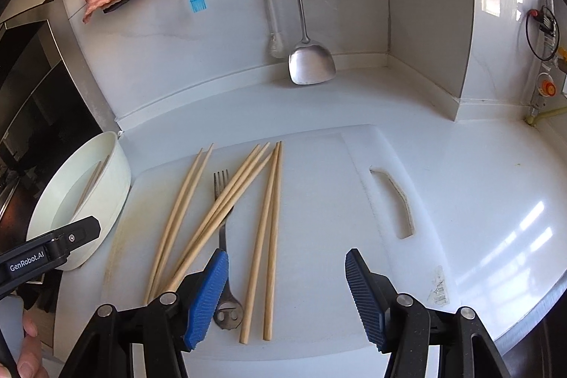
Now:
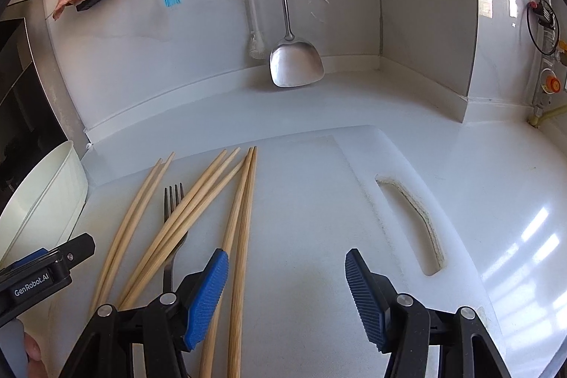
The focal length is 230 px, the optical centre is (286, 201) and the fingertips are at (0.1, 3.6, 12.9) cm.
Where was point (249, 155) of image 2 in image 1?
[277, 148]
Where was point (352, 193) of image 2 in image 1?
[352, 180]
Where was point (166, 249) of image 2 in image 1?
[213, 226]
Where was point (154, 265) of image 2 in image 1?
[202, 241]
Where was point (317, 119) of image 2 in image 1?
[329, 117]
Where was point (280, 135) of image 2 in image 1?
[299, 130]
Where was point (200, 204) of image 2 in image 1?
[241, 187]
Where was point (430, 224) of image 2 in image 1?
[408, 204]
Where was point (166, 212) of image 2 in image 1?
[216, 194]
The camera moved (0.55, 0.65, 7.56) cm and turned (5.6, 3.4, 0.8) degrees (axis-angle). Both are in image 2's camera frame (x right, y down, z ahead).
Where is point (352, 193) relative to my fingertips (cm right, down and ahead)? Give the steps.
Match in image 1: (352, 180)
Lens distortion: small
Corrected for the turn = (352, 180) rotated by (-5.6, -3.4, -0.8) degrees = (337, 202)
Parallax in x = 337 - 352 = -15 px
Pixels from centre = 337 - 286 = 51 px
Depth = (focal length * move right - pixels from centre * move ahead) / parallax = (230 * 0.55 - 51 * 7.56) / (-15) = (126.5 - 385.56) / (-15) = -259.06 / (-15) = 17.3 cm
Right of the camera = (x - centre x) * depth / focal length = (352 - 286) * 17.3 / 230 = 5.0 cm
Down from the camera = (y - centre y) * depth / focal length = (193 - 201) * 17.3 / 230 = -0.6 cm
From the fingertips = (right, down, depth) - fingertips = (5.0, -0.6, 17.3) - (0.1, 3.6, 12.9) = (4.9, -4.2, 4.4) cm
Would the fingertips close on that exact spot? no
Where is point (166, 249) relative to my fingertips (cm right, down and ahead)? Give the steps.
Match in image 1: (213, 226)
Lens distortion: too large to triangulate
Depth by eye ~ 14.7 cm
Right of the camera ~ -8.8 cm
Down from the camera ~ 3.5 cm
From the fingertips = (right, down, depth) - fingertips = (-8.8, 3.5, 14.7) - (0.1, 3.6, 12.9) = (-8.9, -0.1, 1.8) cm
Would the fingertips close on that exact spot? no
